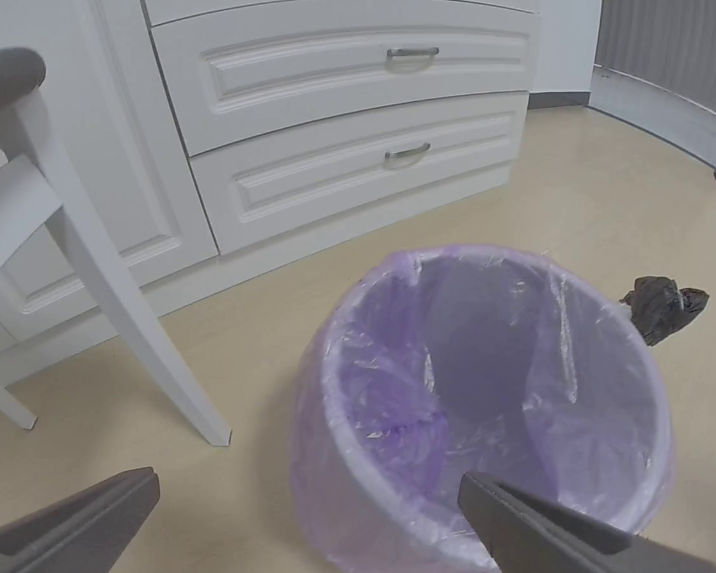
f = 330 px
The surface at (249,219) appears at a camera distance of 53.6 cm.
In this image, the depth of the surface at (146,129) is roughly 36.5 cm.
Measured from the camera, the surface at (159,144) is 38.6 cm away.
The z-distance from the camera to the surface at (414,335) is 26.6 cm.
From the viewpoint of this photo, the surface at (575,367) is 23.3 cm away.
The camera is separated from the surface at (277,397) by 43.6 cm.
distance from the surface at (100,566) to the surface at (277,397) is roughly 40.2 cm
